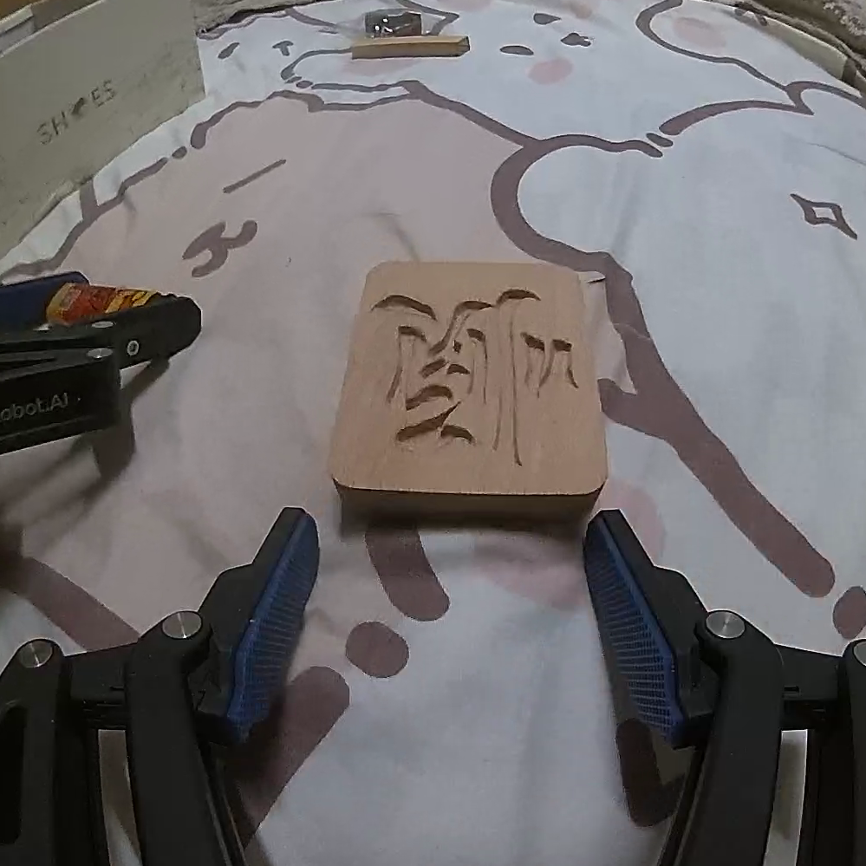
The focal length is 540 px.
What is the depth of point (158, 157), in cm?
27.8
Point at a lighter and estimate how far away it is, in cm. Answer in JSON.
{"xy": [101, 299], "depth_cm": 17.8}
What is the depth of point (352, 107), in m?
0.289
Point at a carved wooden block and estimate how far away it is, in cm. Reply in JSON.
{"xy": [470, 386], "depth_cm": 12.6}
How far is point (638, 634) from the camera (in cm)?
7.9
